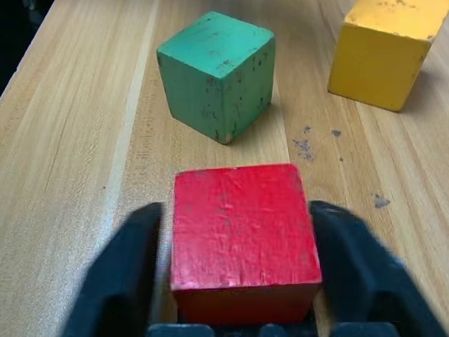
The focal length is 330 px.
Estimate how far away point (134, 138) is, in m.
0.176
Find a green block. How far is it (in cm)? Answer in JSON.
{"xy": [216, 63], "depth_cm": 14.4}
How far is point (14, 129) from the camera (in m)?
0.188
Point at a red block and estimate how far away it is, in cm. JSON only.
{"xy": [245, 264], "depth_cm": 9.3}
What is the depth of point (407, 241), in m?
0.130
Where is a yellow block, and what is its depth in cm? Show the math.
Pixel: (385, 39)
Edges: (343, 23), (422, 60)
Size in pixels = sqrt((422 - 343)**2 + (60 - 23)**2) = 87 px
Physical size ~ 3.9 cm
Distance = focal length * physical size / size in pixels = 330 * 3.9 / 87 = 14.8 cm
